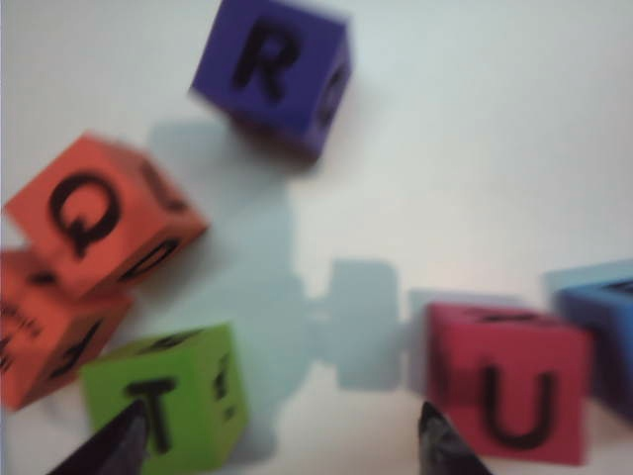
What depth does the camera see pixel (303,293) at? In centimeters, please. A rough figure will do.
Around 22 centimetres.
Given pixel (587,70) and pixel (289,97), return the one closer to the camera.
Pixel (289,97).
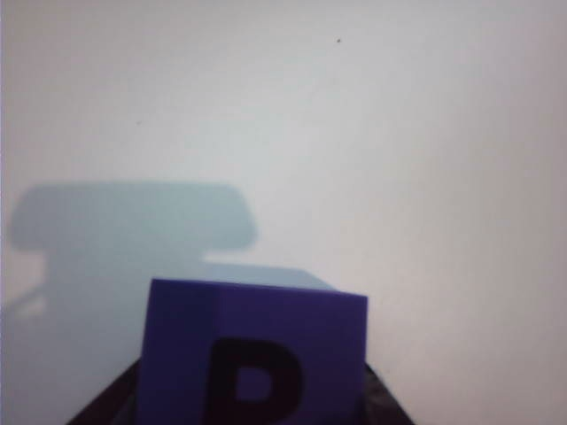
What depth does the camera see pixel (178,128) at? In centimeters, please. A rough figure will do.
Around 15 centimetres.
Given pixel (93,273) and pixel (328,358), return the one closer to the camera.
Pixel (328,358).
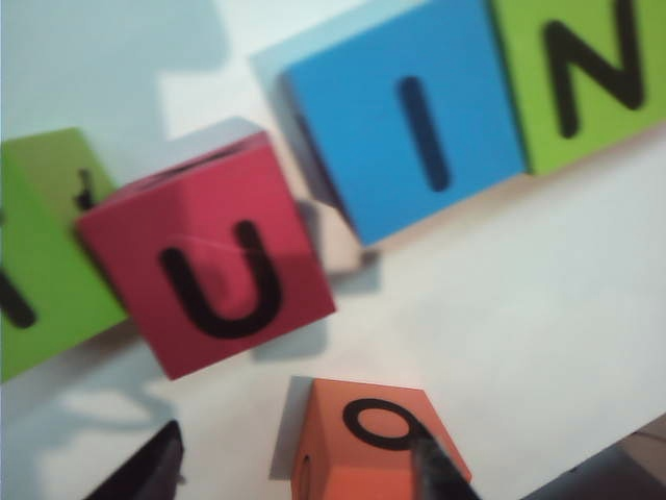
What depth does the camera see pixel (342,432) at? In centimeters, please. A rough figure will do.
Around 17 centimetres.
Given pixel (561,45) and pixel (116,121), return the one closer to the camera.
Pixel (561,45).
